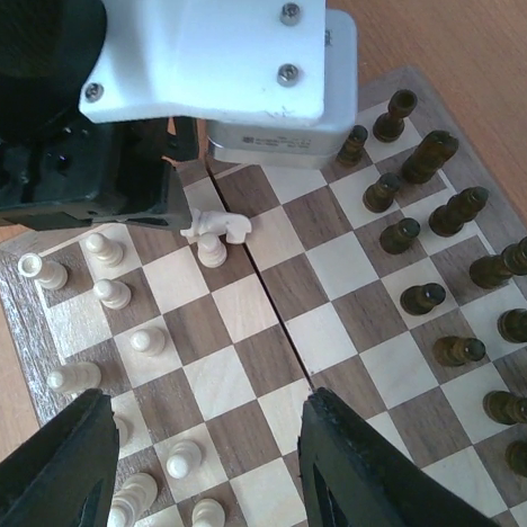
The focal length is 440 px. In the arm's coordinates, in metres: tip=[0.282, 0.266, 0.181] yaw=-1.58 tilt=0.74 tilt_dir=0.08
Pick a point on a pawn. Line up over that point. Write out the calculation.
Pawn: at (113, 293)
Spot straight below the gripper: (229, 396)
Offset right in the image ~ -0.059 m
Offset up in the image ~ 0.049 m
Image right, in the arm's axes = (cos(yaw), sin(yaw)) = (cos(-1.58), sin(-1.58)) = (-0.009, -1.000)
Image up, in the arm's axes = (-sin(yaw), cos(yaw)) = (1.000, -0.009)
Move = offset right * image right + offset up * image up = -0.059 * (-0.009, -1.000) + 0.049 * (1.000, -0.009) = (0.050, 0.059) m
Target = tip + move = (0.282, 0.266) + (0.050, 0.059) = (0.332, 0.325) m
Length of the move = sqrt(0.050**2 + 0.059**2) = 0.077 m
Lined up before the move (within 0.02 m)? 0.077 >= 0.02, so no
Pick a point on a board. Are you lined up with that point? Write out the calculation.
Board: at (300, 313)
Spot straight below the gripper: (229, 396)
Offset right in the image ~ 0.039 m
Offset up in the image ~ 0.042 m
Image right, in the arm's axes = (cos(yaw), sin(yaw)) = (cos(-1.58), sin(-1.58)) = (-0.009, -1.000)
Image up, in the arm's axes = (-sin(yaw), cos(yaw)) = (1.000, -0.009)
Move = offset right * image right + offset up * image up = 0.039 * (-0.009, -1.000) + 0.042 * (1.000, -0.009) = (0.042, -0.039) m
Target = tip + move = (0.282, 0.266) + (0.042, -0.039) = (0.324, 0.227) m
Length of the move = sqrt(0.042**2 + (-0.039)**2) = 0.057 m
Lined up (within 0.02 m)? 0.057 >= 0.02, so no
